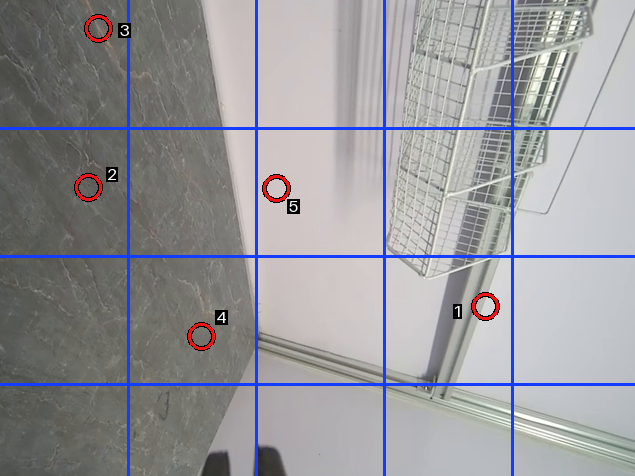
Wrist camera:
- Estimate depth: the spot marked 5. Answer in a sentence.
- Along the camera's viewing axis, the spot marked 5 is 66.6 cm out.
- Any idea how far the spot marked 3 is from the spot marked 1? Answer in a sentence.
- The distance separating the spot marked 3 and the spot marked 1 is roughly 65.4 cm.
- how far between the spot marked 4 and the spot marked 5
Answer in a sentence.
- Between the spot marked 4 and the spot marked 5, the distance is 26.3 cm.
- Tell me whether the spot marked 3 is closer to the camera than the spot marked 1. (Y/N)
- Y
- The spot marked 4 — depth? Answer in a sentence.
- From the viewpoint of this photo, the spot marked 4 is 60.7 cm away.
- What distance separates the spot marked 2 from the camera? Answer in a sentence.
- The spot marked 2 is at a depth of 33.3 cm.
